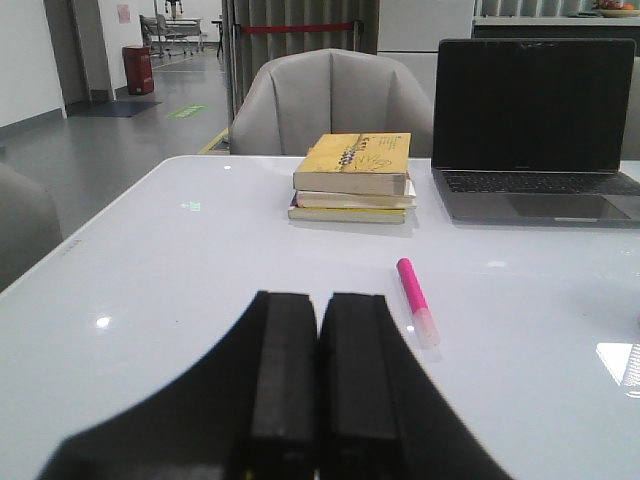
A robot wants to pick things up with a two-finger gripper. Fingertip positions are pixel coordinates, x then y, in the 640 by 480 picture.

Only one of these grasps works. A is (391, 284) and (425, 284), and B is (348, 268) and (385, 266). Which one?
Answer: A

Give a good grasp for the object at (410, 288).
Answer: [[393, 291], [428, 290]]

